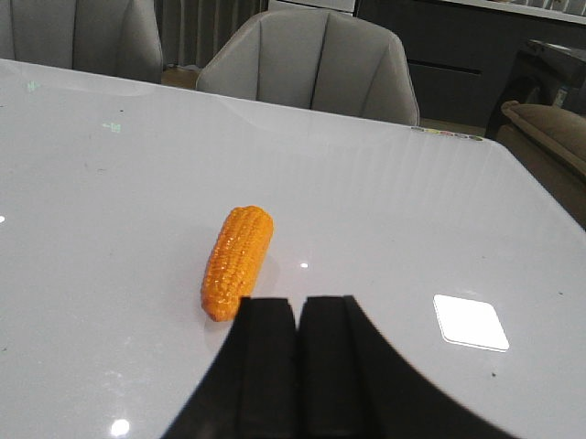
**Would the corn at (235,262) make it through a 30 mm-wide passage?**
no

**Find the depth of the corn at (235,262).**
approx. 36 cm

